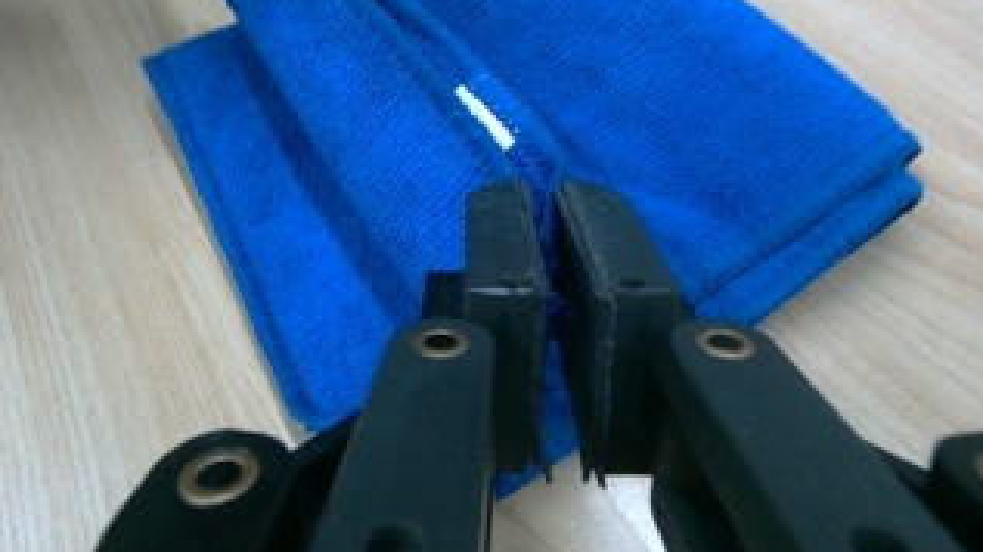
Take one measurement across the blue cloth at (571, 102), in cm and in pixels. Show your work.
True size ≈ 14.6 cm
Endpoints: (203, 193), (800, 47)
Apparent size = √((800 − 203)² + (193 − 47)²) = 615 px
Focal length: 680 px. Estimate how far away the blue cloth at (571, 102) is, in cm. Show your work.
Distance = focal length × true size ÷ apparent size = 680 × 14.6 ÷ 615 = 16.1 cm
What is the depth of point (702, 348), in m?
0.067
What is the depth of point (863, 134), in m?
0.135
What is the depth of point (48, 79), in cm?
21.0
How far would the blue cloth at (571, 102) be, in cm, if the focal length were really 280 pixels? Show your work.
Distance = focal length × true size ÷ apparent size = 280 × 14.6 ÷ 615 = 6.6 cm
